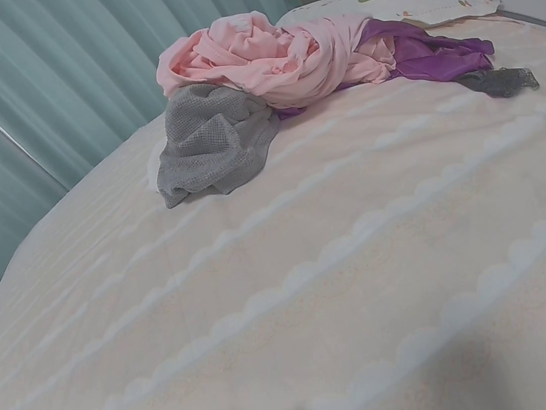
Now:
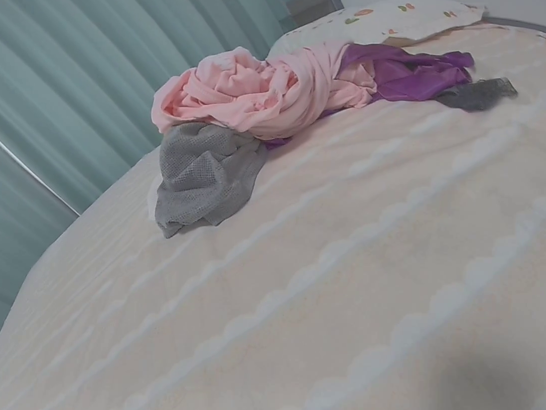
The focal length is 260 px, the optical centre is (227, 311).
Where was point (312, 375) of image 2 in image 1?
[354, 357]
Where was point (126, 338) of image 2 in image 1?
[126, 316]
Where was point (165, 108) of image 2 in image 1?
[173, 68]
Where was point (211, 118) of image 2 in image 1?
[224, 80]
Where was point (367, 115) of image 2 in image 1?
[386, 90]
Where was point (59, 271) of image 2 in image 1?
[48, 247]
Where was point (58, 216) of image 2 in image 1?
[49, 194]
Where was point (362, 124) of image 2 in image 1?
[383, 99]
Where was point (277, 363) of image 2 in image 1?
[312, 343]
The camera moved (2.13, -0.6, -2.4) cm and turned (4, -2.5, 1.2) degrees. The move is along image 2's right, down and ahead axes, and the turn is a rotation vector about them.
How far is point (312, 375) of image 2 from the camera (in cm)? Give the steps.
Match in image 1: (354, 357)
Lens distortion: too large to triangulate
Depth by eye ≈ 14.0 cm
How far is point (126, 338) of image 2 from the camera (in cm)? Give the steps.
Match in image 1: (126, 316)
Lens distortion: small
Without the rotation = (126, 316) rotated by (-4, 2.5, -1.2) degrees = (139, 336)
Shift in x = 139 - 126 = 13 px
Pixels from centre = 139 - 227 = -88 px
Depth = (focal length × move right - pixels from centre × move ahead) / shift = (260 × 2.13 - (-88) × (-2.4)) / 13 = (553.8 - 211.2) / 13 = 342.6 / 13 = 26.4 cm
